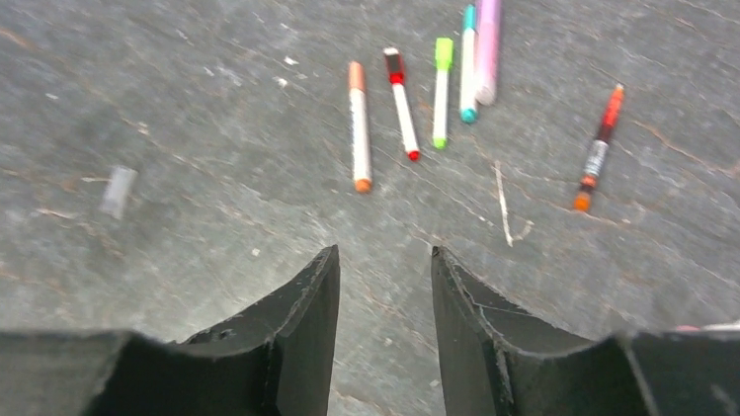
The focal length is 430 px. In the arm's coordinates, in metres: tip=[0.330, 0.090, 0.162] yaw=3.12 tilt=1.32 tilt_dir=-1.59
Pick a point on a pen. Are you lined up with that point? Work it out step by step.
Pen: at (600, 145)
Going straight down, the gripper lands at: (396, 326)
Error right in the image ≈ 0.157 m
Error up in the image ≈ 0.130 m
Image right, in the arm's axes = (cos(yaw), sin(yaw)) = (cos(3.12), sin(3.12)) = (-1.000, 0.022)
Image up, in the arm's axes = (-sin(yaw), cos(yaw)) = (-0.022, -1.000)
Move = error right × image right + error up × image up = 0.157 × (-1.000, 0.022) + 0.130 × (-0.022, -1.000) = (-0.160, -0.127) m
Target = tip + move = (0.330, 0.090) + (-0.160, -0.127) = (0.170, -0.037) m
Distance to move = √((-0.160)² + (-0.127)²) = 0.204 m
Lined up (within 0.02 m)? 0.204 ≥ 0.02, so no
